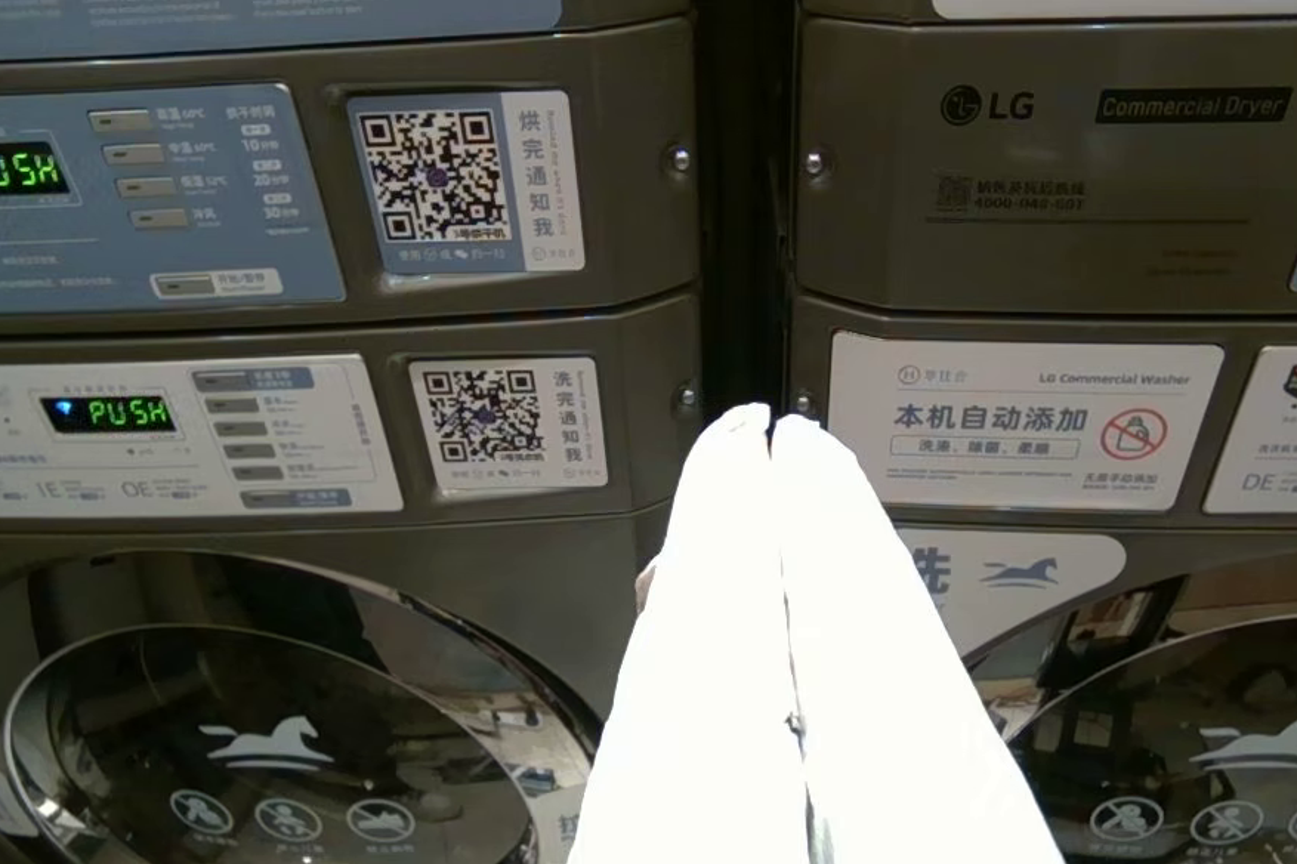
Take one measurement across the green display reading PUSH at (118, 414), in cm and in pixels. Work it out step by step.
Real span: about 7.1 cm
Endpoints: (48, 416), (169, 413)
Span in pixels = sqrt((169 - 48)^2 + (416 - 413)^2) = 121 px
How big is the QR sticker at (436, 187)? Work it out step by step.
Real span: about 6.1 cm
Endpoints: (427, 109), (443, 240)
Span in pixels = sqrt((443 - 427)^2 + (240 - 109)^2) = 132 px
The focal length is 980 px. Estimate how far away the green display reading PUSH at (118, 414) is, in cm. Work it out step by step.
Depth = focal length * real span / span in pixels = 980 * 7.1 / 121 = 57.5 cm
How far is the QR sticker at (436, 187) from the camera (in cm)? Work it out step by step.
Depth = focal length * real span / span in pixels = 980 * 6.1 / 132 = 45.3 cm
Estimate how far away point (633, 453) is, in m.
0.57
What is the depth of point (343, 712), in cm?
73.0
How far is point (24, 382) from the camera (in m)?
0.54
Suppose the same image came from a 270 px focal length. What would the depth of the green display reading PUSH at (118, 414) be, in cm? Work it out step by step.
Depth = focal length * real span / span in pixels = 270 * 7.1 / 121 = 15.8 cm
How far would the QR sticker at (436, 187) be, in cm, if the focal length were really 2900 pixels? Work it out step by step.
Depth = focal length * real span / span in pixels = 2900 * 6.1 / 132 = 134.0 cm
